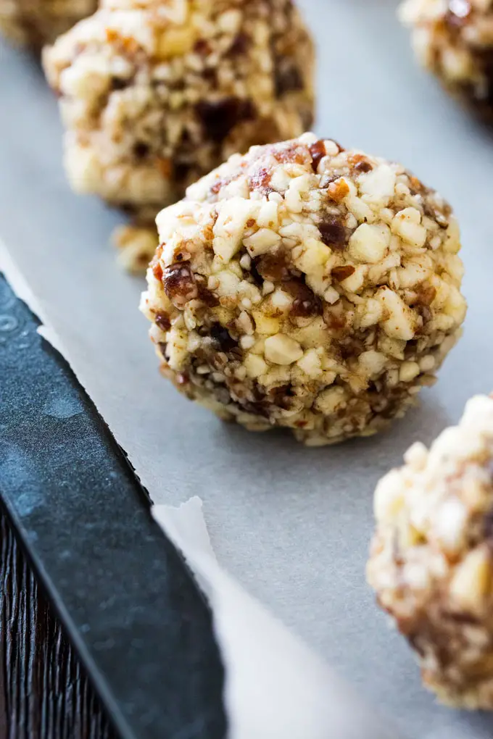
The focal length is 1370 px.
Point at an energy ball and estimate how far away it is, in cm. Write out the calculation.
Location: (306, 289)
Opposite edges: (142, 306), (461, 275)
Size in the image = sqrt((461 - 142)^2 + (306 - 275)^2) = 321 px
Physical size: about 3.5 cm
Depth = focal length * physical size / size in the image = 1370 * 3.5 / 321 = 14.9 cm
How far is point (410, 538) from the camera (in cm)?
12.6
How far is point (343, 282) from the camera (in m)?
0.146
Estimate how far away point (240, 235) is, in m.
0.146
